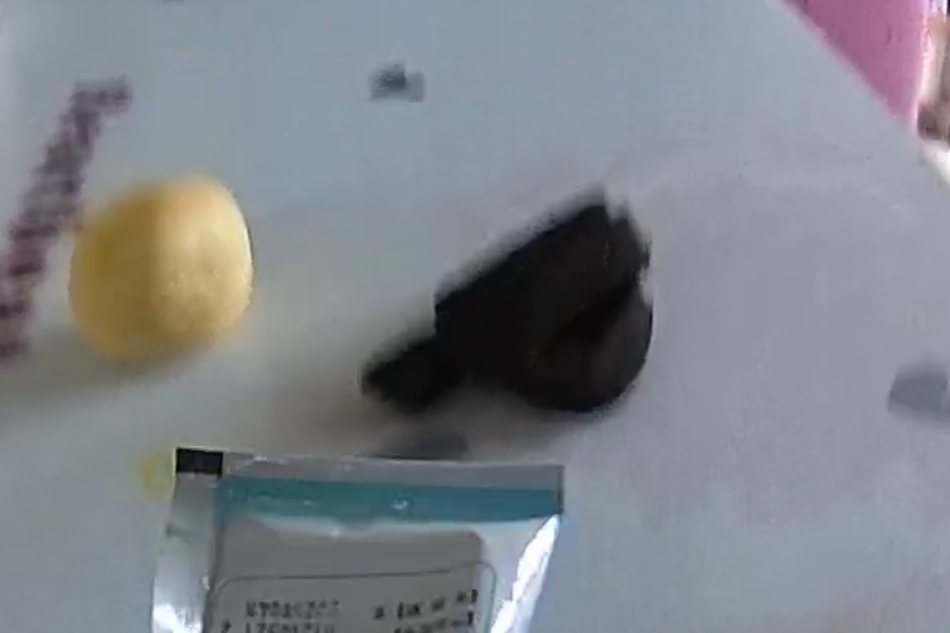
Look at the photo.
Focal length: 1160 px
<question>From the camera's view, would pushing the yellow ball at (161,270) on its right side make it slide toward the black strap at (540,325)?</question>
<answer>no</answer>
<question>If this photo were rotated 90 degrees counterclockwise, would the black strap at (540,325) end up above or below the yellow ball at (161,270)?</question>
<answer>above</answer>
